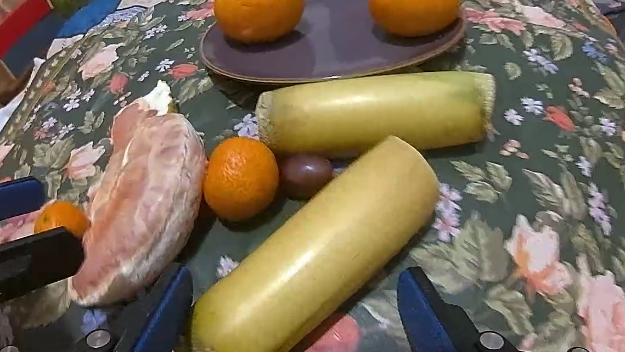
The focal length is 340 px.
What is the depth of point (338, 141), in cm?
14.8
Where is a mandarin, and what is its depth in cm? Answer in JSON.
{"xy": [411, 0], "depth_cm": 17.6}
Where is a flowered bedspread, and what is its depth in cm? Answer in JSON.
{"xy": [573, 230], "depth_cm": 11.6}
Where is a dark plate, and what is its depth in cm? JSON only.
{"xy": [335, 42], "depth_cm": 22.1}
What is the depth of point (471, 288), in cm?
11.2
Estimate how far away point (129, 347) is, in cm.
6.8
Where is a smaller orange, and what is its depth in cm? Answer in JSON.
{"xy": [241, 183], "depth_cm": 13.8}
